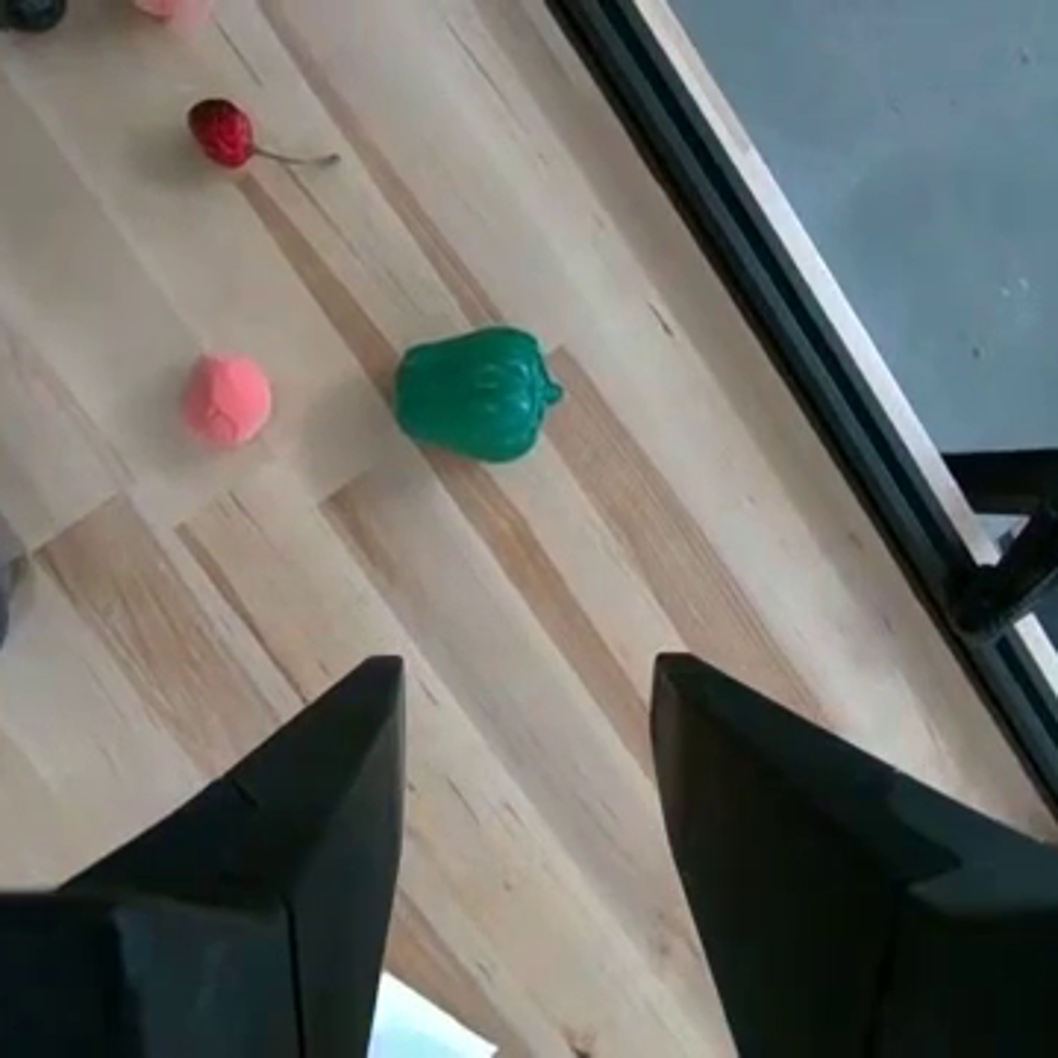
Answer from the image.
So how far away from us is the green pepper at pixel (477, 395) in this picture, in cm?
32.7 cm, roughly.
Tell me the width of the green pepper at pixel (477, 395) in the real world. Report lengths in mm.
Close to 58 mm.
